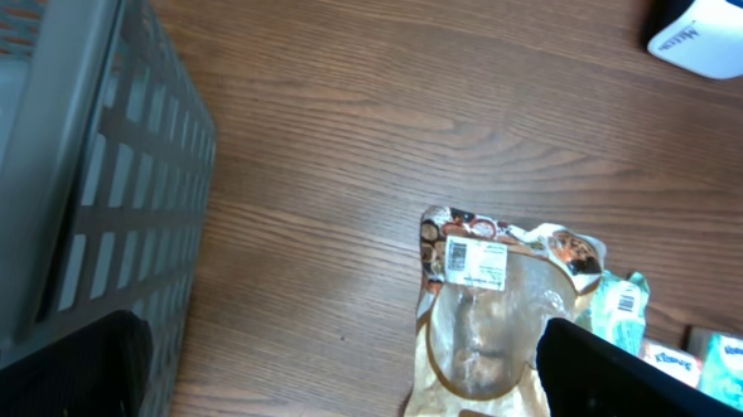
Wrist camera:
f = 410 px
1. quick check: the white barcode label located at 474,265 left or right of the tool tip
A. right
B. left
A
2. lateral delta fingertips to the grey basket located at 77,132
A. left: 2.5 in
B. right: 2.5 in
A
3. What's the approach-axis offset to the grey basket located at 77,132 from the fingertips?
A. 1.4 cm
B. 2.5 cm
B
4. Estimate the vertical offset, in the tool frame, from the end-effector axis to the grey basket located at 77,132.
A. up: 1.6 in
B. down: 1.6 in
A
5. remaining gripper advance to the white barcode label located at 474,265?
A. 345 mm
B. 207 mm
B
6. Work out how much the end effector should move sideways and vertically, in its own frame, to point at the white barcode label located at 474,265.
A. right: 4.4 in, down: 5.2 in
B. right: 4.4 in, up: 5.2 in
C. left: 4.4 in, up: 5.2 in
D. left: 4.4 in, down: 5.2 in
A
